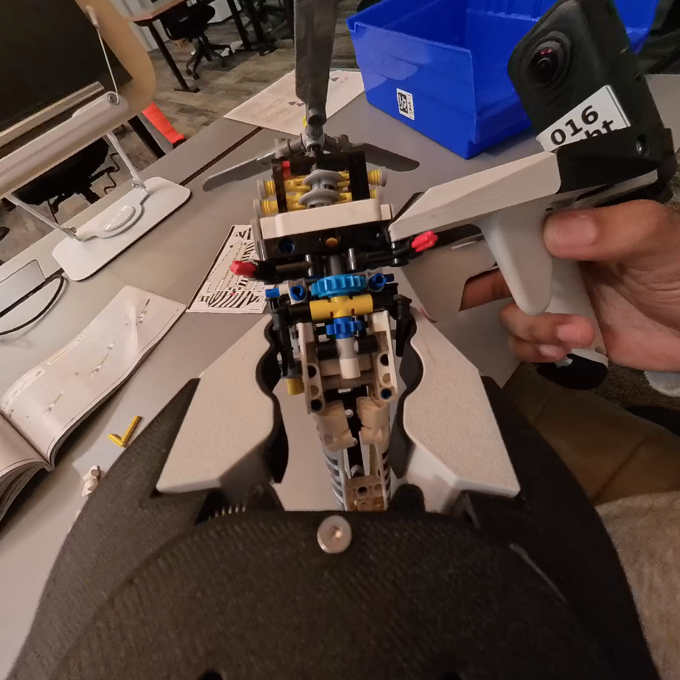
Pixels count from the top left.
Which object lies further away from the lens, pixel column 113, row 346 or pixel column 602, row 130?
a: pixel column 602, row 130
b: pixel column 113, row 346

b

Say the depth of pixel column 302, row 418.
a: 9in
b: 6in
c: 2in
d: 4in

a

What distance is pixel column 631, row 437 from the camera at?
a: 23in
b: 15in
c: 10in

c

Is pixel column 183, row 163 further away from the camera than pixel column 319, row 506?
a: Yes
b: No

a

Need depth of pixel column 556, row 585 from the camera.
a: 1in
b: 2in

b

What distance is there between pixel column 556, row 585 and pixel column 183, row 163?
a: 28in
b: 12in
c: 18in
d: 44in

a

Based on this photo, what's the distance between pixel column 302, row 418 and pixel column 602, row 130?
a: 5in
b: 10in
c: 3in
d: 20in

b

